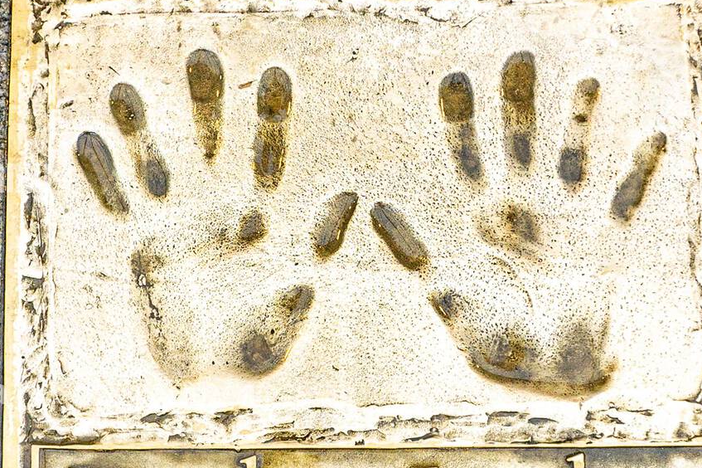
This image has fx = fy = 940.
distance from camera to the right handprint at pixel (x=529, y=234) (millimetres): 497
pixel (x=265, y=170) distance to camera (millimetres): 502
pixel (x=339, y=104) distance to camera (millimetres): 504
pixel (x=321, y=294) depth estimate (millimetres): 498
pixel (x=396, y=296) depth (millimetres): 498
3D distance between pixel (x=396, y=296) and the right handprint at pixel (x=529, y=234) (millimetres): 78
